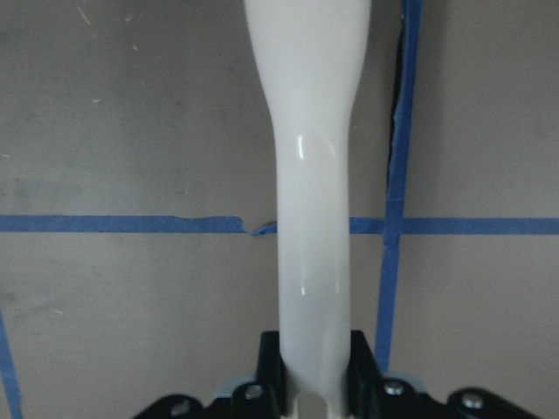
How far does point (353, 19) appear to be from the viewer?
0.410 feet

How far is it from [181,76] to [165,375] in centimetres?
18.4

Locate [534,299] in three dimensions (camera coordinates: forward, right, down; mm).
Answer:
(241, 152, 53)

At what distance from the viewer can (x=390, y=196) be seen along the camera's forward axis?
0.22m

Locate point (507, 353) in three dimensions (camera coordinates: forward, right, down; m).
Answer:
(0.254, 0.143, 0.090)

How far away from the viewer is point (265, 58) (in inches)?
5.08

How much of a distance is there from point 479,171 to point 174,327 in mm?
198

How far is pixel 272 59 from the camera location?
0.13 metres

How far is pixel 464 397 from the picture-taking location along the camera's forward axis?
4.16 inches

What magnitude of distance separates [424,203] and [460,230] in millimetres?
27

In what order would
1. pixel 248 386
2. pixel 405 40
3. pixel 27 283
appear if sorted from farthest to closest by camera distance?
pixel 27 283, pixel 405 40, pixel 248 386

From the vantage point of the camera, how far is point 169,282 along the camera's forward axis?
0.24 meters

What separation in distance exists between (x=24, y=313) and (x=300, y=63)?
0.750ft

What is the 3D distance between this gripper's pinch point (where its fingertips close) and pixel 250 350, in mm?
102

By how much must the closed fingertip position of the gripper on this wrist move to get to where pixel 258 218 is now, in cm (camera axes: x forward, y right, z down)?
(6.6, -2.5, -5.3)

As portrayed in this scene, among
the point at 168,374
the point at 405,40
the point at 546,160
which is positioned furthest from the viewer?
the point at 168,374

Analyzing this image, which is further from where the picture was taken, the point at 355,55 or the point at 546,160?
the point at 546,160

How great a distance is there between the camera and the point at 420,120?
8.13 inches

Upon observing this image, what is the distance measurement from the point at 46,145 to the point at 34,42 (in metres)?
0.05

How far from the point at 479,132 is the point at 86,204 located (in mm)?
214

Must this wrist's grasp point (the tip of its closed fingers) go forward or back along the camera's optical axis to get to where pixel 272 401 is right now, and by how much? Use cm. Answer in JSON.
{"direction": "back", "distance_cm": 4.7}

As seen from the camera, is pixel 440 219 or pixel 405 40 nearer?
pixel 405 40

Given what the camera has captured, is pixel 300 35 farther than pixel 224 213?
No

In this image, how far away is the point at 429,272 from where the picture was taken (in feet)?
0.77

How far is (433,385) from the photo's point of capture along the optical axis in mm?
262

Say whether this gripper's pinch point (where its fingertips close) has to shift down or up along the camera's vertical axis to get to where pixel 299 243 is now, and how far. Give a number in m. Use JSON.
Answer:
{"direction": "up", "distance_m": 0.047}

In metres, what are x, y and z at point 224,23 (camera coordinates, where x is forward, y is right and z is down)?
(0.195, -0.027, -0.090)
